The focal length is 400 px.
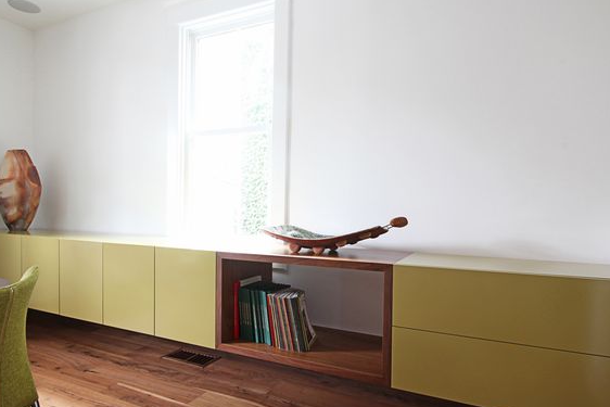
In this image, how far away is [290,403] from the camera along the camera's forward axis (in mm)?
2039

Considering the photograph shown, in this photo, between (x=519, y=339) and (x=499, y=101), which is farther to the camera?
(x=499, y=101)

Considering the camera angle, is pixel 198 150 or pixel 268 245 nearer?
pixel 268 245

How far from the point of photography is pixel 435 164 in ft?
7.37

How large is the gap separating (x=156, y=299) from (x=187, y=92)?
1.64 meters

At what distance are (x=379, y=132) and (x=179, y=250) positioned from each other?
1.38m

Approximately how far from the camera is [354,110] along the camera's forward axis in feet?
8.10

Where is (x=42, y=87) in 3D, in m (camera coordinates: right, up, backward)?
(-2.61, 1.15, -3.94)

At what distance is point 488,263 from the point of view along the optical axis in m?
1.87

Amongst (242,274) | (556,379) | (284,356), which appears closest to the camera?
(556,379)

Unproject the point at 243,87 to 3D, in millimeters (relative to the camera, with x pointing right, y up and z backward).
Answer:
(-459, 864, -2978)

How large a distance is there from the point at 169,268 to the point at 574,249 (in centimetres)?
218

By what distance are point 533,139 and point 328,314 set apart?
151 cm

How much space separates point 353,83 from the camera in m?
2.47

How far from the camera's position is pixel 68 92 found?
3.75 m

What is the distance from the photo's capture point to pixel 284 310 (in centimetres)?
215

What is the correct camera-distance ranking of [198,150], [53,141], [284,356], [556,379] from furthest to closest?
1. [53,141]
2. [198,150]
3. [284,356]
4. [556,379]

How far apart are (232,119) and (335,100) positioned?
2.91 ft

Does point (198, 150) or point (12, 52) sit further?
point (12, 52)

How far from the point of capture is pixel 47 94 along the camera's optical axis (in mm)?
3908

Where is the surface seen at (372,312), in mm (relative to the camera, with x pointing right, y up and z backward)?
(404, -650, -2380)

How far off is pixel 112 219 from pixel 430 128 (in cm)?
272

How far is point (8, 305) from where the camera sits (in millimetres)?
1045
